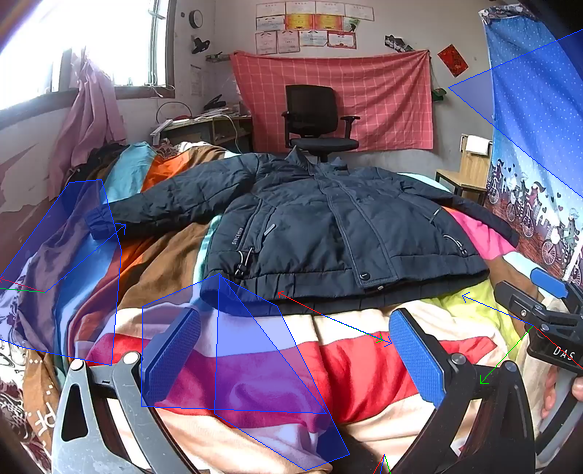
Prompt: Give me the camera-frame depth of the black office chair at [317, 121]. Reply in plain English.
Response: The z-distance from the camera to the black office chair at [317, 121] is 1.628m.

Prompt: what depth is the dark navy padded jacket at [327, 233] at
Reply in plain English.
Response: The estimated depth of the dark navy padded jacket at [327, 233] from the camera is 0.362m.

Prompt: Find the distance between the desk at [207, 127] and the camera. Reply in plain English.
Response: The depth of the desk at [207, 127] is 0.920m.

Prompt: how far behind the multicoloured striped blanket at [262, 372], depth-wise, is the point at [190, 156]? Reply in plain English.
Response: Depth-wise, the point at [190, 156] exceeds the multicoloured striped blanket at [262, 372] by 0.508m.

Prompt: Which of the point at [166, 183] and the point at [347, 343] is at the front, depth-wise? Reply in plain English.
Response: Between the point at [166, 183] and the point at [347, 343], the one that comes first in depth is the point at [347, 343].

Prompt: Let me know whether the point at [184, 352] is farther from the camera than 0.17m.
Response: No

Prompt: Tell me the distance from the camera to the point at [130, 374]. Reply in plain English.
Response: Relative to the camera, the point at [130, 374] sits at a depth of 0.053m.

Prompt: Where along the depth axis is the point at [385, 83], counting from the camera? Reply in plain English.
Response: Measured from the camera, the point at [385, 83] is 1.506m away.

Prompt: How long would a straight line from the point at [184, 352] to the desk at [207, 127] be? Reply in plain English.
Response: The actual distance between the point at [184, 352] and the desk at [207, 127] is close to 1.098m.

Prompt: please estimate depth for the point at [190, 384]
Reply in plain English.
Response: The point at [190, 384] has a depth from the camera of 0.171m.

